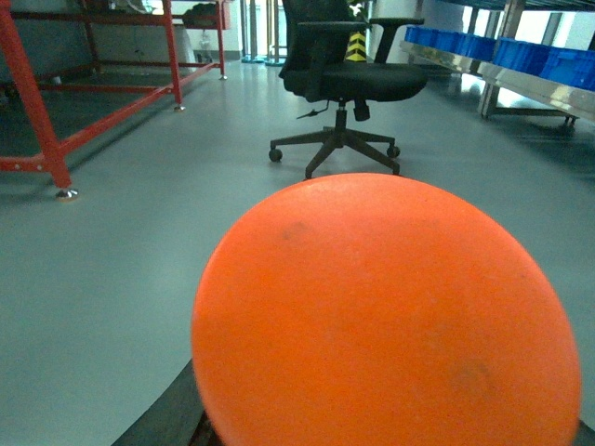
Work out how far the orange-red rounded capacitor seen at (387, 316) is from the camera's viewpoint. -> The orange-red rounded capacitor seen at (387, 316) sits about 66mm away.
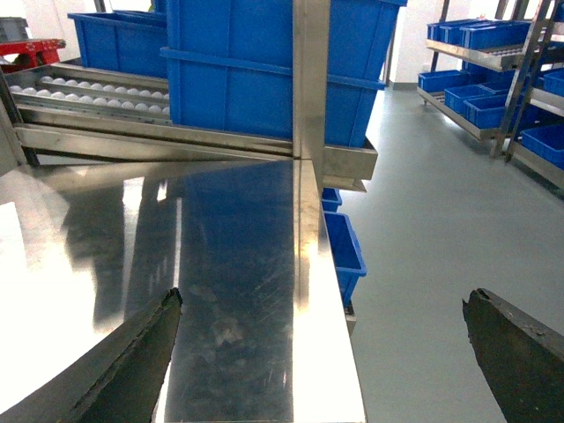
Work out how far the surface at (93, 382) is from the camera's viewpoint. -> The surface at (93, 382) sits about 67mm away.
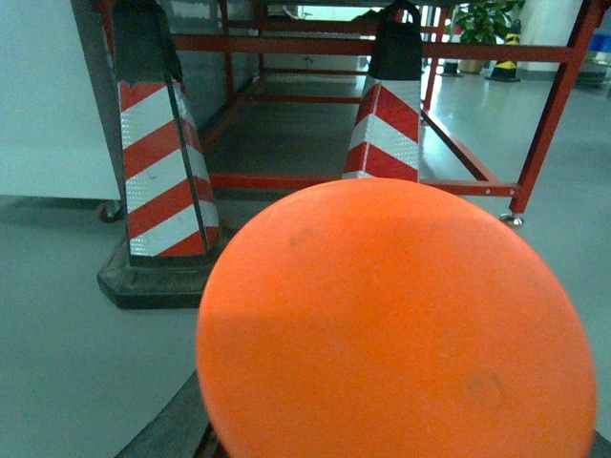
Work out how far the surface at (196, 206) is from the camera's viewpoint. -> The surface at (196, 206) sits about 890mm away.
